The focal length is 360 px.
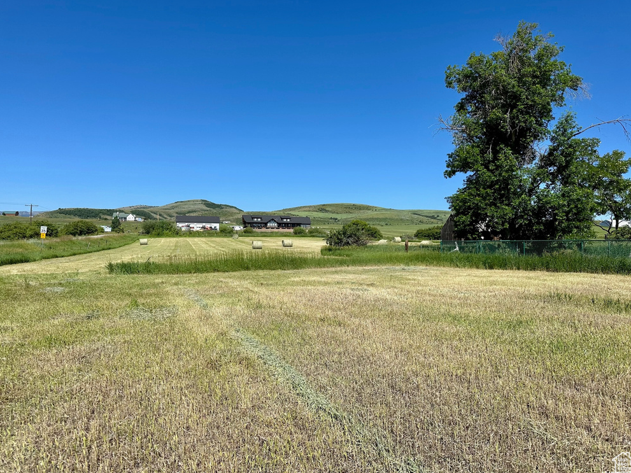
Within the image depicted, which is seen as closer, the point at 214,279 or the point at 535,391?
the point at 535,391

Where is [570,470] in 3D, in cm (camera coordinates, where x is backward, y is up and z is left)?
(-276, -178, -194)

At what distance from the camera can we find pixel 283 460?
2885 mm

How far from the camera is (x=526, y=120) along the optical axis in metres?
25.0

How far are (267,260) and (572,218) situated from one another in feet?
66.9

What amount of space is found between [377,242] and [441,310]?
37700 mm

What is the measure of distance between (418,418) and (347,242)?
33188 mm

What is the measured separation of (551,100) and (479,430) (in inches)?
1136

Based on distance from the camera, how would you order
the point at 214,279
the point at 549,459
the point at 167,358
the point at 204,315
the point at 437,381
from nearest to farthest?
the point at 549,459, the point at 437,381, the point at 167,358, the point at 204,315, the point at 214,279

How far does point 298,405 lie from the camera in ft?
12.4

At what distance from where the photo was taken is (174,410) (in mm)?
3668

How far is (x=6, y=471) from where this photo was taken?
9.19 feet

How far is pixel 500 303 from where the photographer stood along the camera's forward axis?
9623 millimetres

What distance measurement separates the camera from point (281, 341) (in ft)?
20.2

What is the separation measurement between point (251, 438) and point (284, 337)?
324cm

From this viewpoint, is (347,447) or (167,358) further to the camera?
(167,358)

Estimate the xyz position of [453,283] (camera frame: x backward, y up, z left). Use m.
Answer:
(-14.18, -1.86, -5.43)

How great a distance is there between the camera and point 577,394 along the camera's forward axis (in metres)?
4.00

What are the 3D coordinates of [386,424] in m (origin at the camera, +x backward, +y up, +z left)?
(-3.38, -1.77, -0.66)

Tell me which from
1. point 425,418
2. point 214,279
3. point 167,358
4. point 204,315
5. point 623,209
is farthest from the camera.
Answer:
point 623,209

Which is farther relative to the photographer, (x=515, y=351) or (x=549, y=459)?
(x=515, y=351)

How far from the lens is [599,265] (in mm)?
18243

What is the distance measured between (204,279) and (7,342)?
33.6ft
